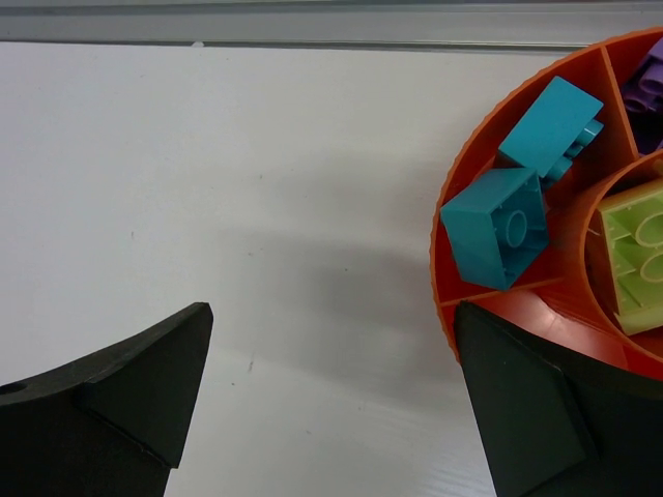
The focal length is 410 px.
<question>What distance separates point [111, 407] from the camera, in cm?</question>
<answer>About 8.3 cm.</answer>
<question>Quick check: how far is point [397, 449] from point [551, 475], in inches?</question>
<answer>About 6.8 in.</answer>
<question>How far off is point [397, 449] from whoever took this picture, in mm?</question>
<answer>About 242 mm.</answer>
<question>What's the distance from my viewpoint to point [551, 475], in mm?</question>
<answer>About 84 mm.</answer>
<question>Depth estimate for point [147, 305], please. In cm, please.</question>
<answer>About 29.6 cm.</answer>
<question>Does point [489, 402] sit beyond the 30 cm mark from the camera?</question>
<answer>No.</answer>
